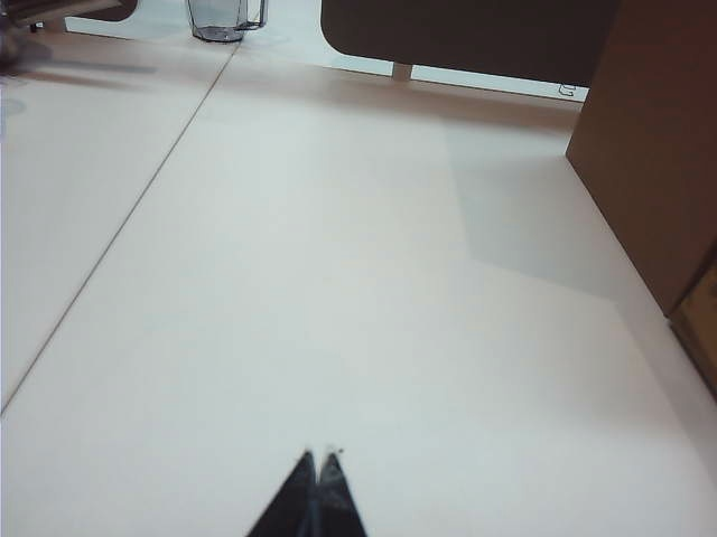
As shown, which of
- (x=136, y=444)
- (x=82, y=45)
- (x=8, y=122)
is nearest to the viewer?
(x=136, y=444)

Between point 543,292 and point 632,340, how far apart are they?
59 mm

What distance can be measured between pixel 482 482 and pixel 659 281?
8.09 inches

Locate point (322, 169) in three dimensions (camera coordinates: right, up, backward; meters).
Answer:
(-0.039, 0.084, -0.426)

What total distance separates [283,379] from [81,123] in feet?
1.059

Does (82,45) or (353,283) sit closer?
(353,283)

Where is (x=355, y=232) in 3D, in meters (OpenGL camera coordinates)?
(-0.009, 0.027, -0.362)

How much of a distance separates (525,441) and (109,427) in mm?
191

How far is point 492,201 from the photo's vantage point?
423 millimetres

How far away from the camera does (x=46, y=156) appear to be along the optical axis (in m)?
0.386

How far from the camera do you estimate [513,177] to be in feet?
1.513

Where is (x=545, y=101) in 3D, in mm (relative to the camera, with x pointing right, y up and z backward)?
(219, 209, -632)

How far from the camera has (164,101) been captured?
489 millimetres

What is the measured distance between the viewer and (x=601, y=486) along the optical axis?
0.232 meters

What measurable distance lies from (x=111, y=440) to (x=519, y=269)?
10.39 inches

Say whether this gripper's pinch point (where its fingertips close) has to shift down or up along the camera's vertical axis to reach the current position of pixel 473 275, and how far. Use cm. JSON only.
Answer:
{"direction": "up", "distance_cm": 3.4}

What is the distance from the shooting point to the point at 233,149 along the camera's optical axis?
1.424 ft

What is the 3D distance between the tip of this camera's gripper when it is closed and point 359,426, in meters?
0.149

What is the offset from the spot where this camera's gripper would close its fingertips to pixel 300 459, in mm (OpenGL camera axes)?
(-20, -45, -129)

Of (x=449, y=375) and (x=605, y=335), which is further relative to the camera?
(x=605, y=335)

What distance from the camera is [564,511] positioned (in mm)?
220

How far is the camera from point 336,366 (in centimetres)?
26.6

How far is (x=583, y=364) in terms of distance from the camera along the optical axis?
29.1 centimetres

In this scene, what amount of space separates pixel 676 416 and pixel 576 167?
0.929ft

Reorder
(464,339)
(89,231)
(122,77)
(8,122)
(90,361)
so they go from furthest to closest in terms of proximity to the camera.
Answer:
(122,77) → (8,122) → (89,231) → (464,339) → (90,361)

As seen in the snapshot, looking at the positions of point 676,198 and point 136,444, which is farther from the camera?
point 676,198

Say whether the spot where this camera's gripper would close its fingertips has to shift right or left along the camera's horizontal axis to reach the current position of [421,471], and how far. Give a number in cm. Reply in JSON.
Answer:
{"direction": "right", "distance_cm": 3.3}
